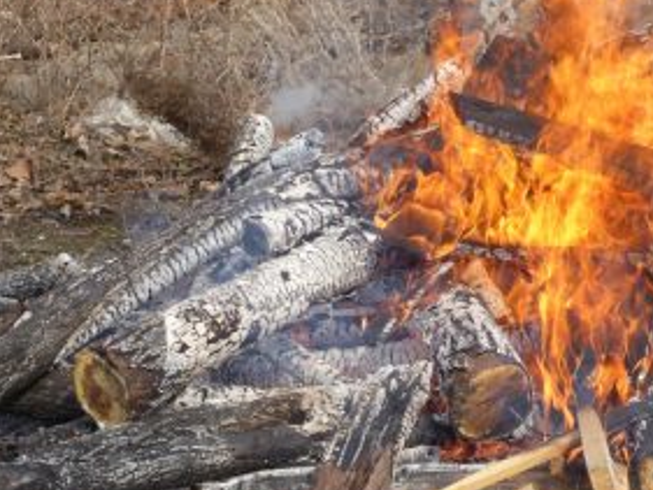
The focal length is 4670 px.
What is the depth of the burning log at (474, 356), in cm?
1110.2
